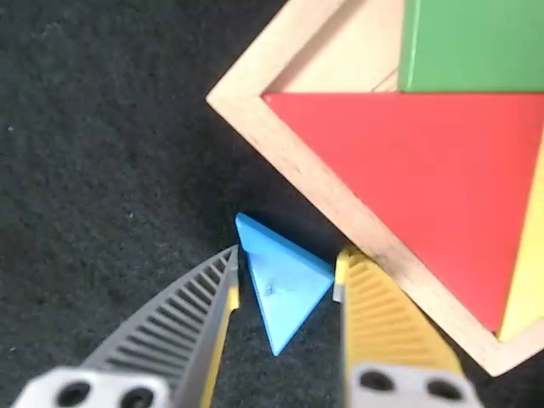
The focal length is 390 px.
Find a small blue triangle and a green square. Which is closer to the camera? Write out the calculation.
Small blue triangle: pixel (281, 276), depth ≈ 11.4 cm
Green square: pixel (476, 42), depth ≈ 9.1 cm
Compare the depths: 9.1 < 11.4
Answer: green square
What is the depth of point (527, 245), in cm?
10.4
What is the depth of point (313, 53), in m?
0.097
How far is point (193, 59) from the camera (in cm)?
10.0
